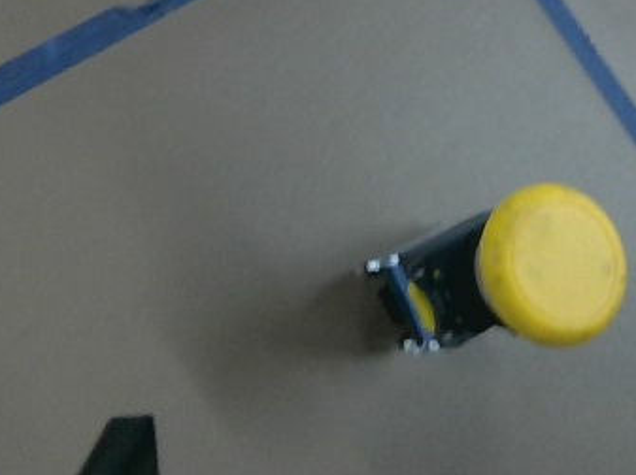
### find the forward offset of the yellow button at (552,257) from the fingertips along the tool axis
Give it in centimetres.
Something like 5 cm.

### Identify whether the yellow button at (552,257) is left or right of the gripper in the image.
Right.

